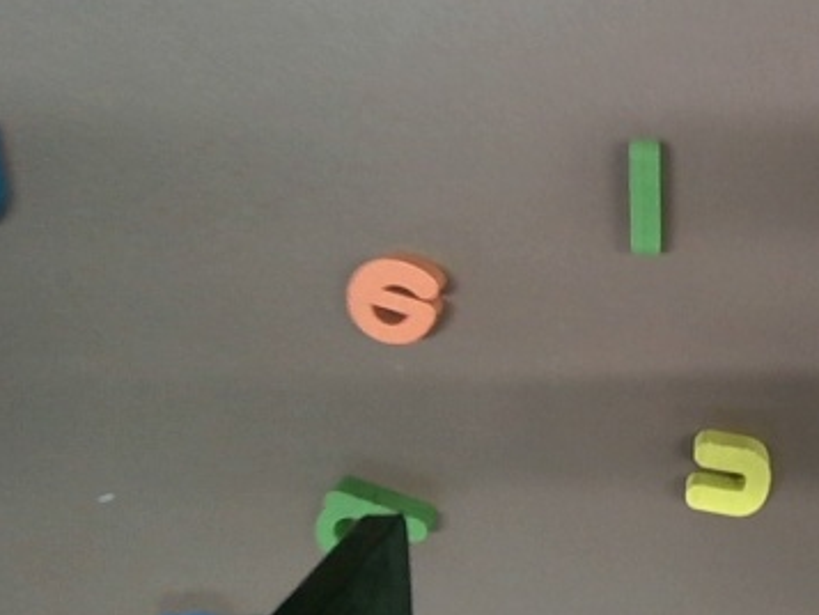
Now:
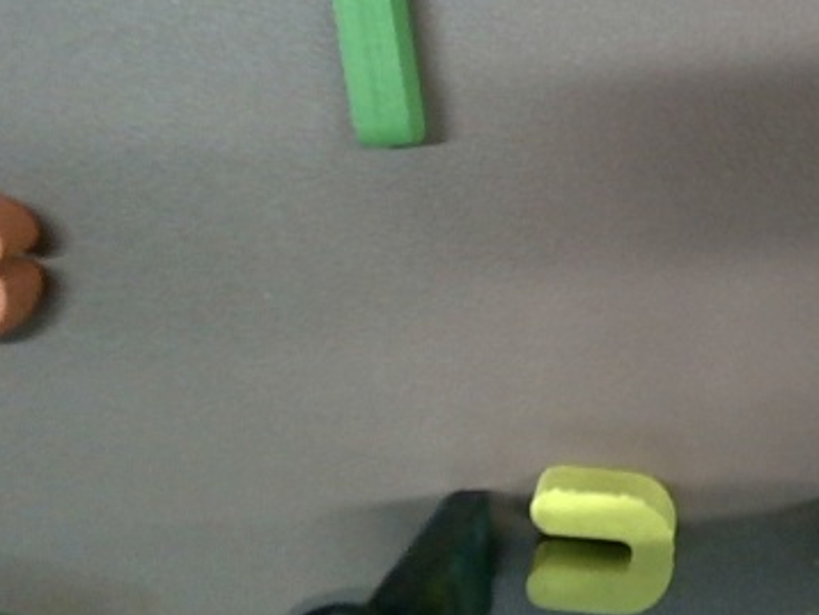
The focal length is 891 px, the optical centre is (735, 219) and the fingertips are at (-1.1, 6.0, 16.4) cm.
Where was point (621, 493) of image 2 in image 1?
[744, 447]
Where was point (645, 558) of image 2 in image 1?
[753, 484]
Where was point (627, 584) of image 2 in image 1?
[741, 497]
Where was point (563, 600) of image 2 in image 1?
[705, 504]
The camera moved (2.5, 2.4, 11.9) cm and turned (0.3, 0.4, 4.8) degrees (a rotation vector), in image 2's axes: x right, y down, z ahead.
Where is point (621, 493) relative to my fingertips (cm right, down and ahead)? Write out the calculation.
In image 1: (744, 447)
Lens distortion: small
Corrected for the turn = (744, 447) rotated by (-0.3, -0.4, -4.8) degrees = (757, 451)
Shift in x = 757 - 621 = 136 px
Pixels from centre = 757 - 735 = 22 px
Depth = (focal length * move right - pixels from centre * move ahead) / shift = (891 * 2.5 - 22 * 11.9) / 136 = (2227.5 - 261.8) / 136 = 1965.7 / 136 = 14.5 cm
Right of the camera = (x - centre x) * depth / focal length = (621 - 735) * 14.5 / 891 = -1.9 cm
Down from the camera = (y - centre y) * depth / focal length = (493 - 219) * 14.5 / 891 = 4.5 cm
From the fingertips = (right, down, depth) - fingertips = (-1.9, 4.5, 14.5) - (-1.1, 6.0, 16.4) = (-0.8, -1.5, -1.9) cm
Would the fingertips close on that exact spot? maybe
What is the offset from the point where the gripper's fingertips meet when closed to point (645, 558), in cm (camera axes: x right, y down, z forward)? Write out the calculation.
In image 1: (753, 484)
Lens distortion: small
Corrected for the turn = (753, 484) rotated by (-0.3, -0.4, -4.8) degrees = (769, 487)
Shift in x = 769 - 645 = 124 px
Pixels from centre = 769 - 735 = 34 px
Depth = (focal length * move right - pixels from centre * move ahead) / shift = (891 * 2.5 - 34 * 11.9) / 124 = (2227.5 - 404.6) / 124 = 1822.9 / 124 = 14.7 cm
Right of the camera = (x - centre x) * depth / focal length = (645 - 735) * 14.7 / 891 = -1.5 cm
Down from the camera = (y - centre y) * depth / focal length = (558 - 219) * 14.7 / 891 = 5.6 cm
From the fingertips = (right, down, depth) - fingertips = (-1.5, 5.6, 14.7) - (-1.1, 6.0, 16.4) = (-0.4, -0.4, -1.7) cm
Would the fingertips close on that exact spot? yes
